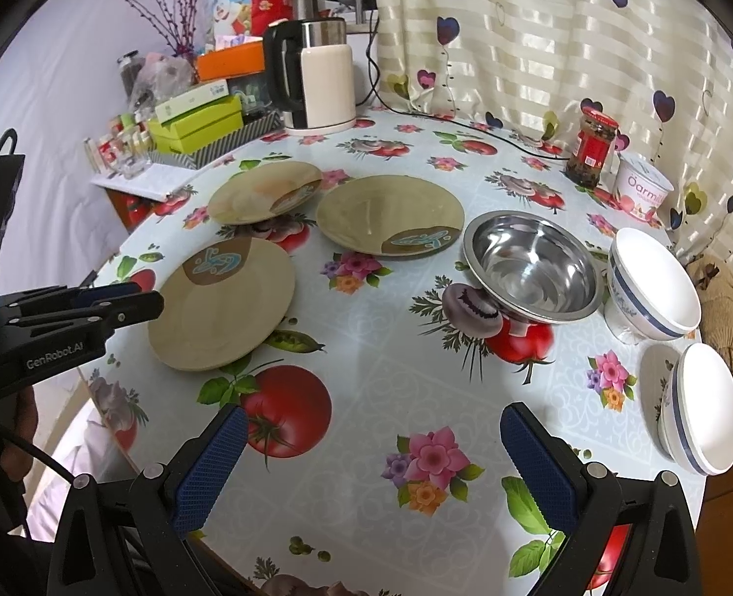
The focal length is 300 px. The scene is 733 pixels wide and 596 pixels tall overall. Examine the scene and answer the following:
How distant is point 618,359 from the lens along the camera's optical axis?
191mm

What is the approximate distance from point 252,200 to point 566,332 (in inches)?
14.45

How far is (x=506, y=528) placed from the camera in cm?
12.7

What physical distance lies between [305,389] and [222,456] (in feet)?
0.384

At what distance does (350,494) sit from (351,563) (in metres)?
0.044

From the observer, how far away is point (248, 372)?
0.677ft

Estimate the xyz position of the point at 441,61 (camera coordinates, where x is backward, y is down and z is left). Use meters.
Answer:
(-0.454, -0.475, -0.143)

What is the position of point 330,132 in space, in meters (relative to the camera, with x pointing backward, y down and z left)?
(-0.500, -0.308, 0.068)

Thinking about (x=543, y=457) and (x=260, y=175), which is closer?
(x=543, y=457)

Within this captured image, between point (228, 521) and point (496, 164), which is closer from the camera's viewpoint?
point (228, 521)

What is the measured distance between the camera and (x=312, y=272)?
267mm

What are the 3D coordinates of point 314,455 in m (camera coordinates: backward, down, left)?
(-0.167, 0.097, 0.033)

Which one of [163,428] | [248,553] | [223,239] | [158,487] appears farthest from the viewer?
[223,239]

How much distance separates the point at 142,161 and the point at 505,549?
0.896 metres

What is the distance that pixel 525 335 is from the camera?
214mm

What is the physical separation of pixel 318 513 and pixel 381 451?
2.18 inches

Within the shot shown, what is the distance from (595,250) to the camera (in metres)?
0.281

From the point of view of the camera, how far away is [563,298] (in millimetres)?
228

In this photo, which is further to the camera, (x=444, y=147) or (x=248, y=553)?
(x=444, y=147)

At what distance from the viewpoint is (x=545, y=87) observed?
40.1cm

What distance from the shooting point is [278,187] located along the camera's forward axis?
356mm

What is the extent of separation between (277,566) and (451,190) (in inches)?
15.86

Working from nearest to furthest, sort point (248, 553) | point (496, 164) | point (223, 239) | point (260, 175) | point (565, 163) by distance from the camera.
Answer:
point (248, 553), point (223, 239), point (260, 175), point (496, 164), point (565, 163)
